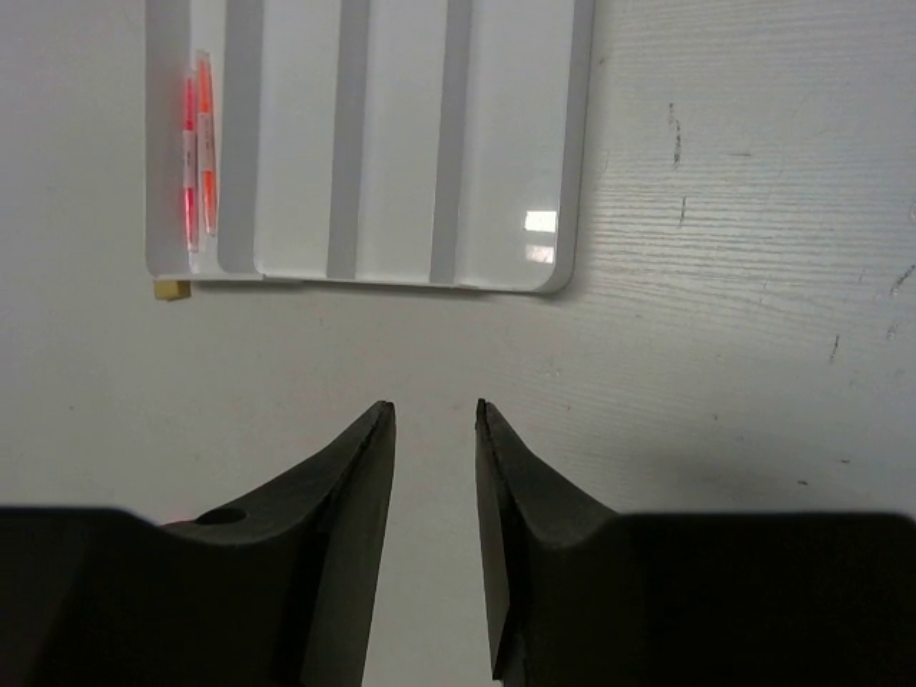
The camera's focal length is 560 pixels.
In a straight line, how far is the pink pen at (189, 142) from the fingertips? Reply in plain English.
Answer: About 17.3 inches straight-line.
